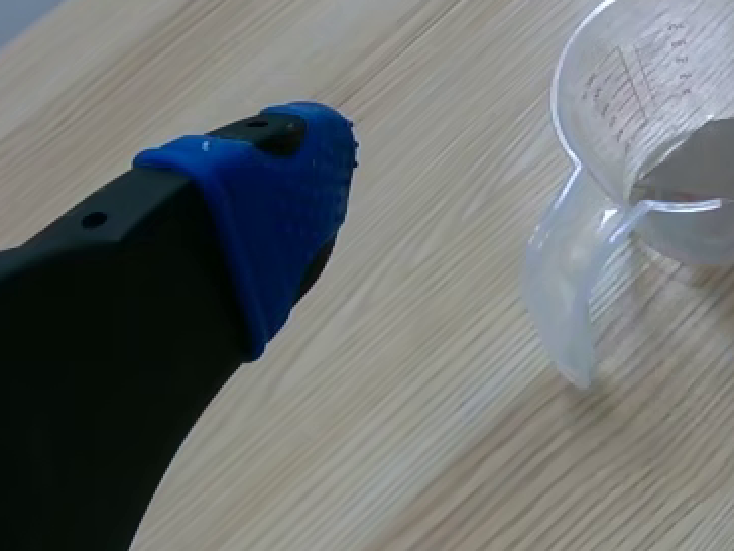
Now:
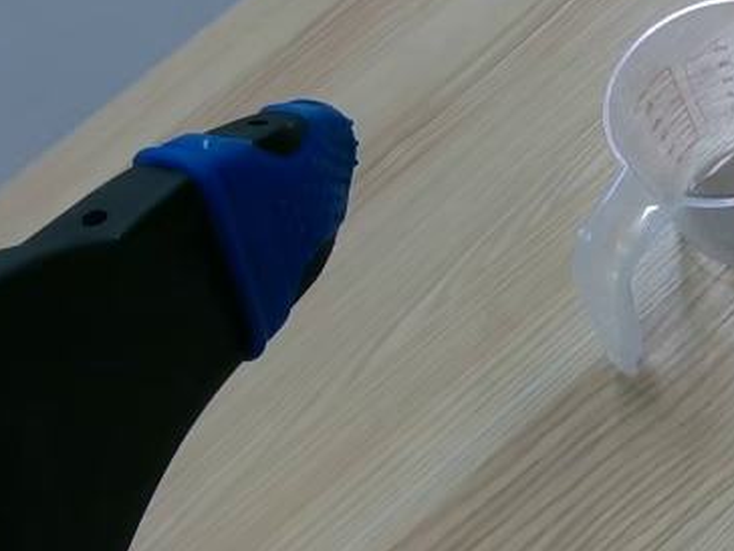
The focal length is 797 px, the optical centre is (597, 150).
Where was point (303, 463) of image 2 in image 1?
[211, 499]
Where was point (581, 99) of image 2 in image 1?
[514, 79]
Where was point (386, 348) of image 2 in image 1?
[302, 363]
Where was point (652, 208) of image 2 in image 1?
[610, 213]
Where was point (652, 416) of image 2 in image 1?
[606, 431]
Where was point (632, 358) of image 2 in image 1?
[583, 369]
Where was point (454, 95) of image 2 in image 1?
[370, 74]
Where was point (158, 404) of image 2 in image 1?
on the gripper
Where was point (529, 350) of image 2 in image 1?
[466, 361]
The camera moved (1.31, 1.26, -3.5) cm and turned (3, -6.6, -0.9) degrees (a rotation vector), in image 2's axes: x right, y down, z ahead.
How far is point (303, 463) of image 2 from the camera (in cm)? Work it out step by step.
Match in image 1: (211, 499)
Lens distortion: small
With the camera's turn undone = (211, 499) rotated by (-3, 6.6, 0.9) degrees = (306, 526)
Parallax in y = 526 - 463 = 63 px
Pixels from centre = 526 - 150 = 376 px
Depth = (focal length * move down - pixels from centre * move ahead) / parallax = (797 * 1.26 - 376 * (-3.5)) / 63 = (1004.22 - (-1316)) / 63 = 2320.22 / 63 = 36.8 cm
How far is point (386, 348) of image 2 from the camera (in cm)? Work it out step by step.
Match in image 1: (302, 363)
Lens distortion: small
With the camera's turn undone = (302, 363) rotated by (-3, 6.6, 0.9) degrees = (395, 396)
Parallax in y = 396 - 348 = 48 px
Pixels from centre = 396 - 150 = 246 px
Depth = (focal length * move down - pixels from centre * move ahead) / parallax = (797 * 1.26 - 246 * (-3.5)) / 48 = (1004.22 - (-861)) / 48 = 1865.22 / 48 = 38.9 cm
